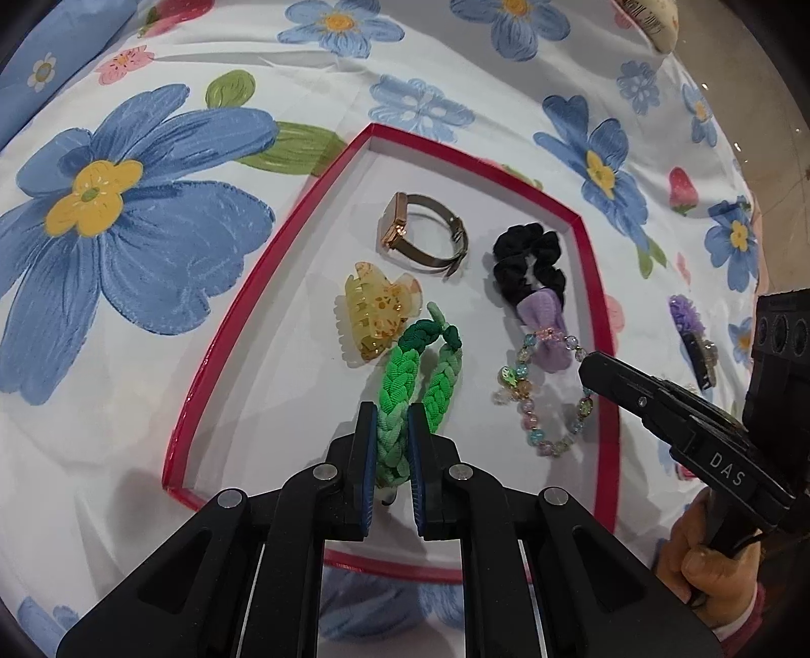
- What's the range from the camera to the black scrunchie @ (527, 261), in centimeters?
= 20.1
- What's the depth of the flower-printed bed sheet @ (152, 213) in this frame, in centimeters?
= 13.6
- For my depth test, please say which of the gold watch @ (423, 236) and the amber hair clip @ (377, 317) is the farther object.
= gold watch
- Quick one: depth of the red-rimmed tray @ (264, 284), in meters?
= 0.139
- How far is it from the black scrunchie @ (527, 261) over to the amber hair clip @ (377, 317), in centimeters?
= 12.6
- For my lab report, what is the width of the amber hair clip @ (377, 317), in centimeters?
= 3.1
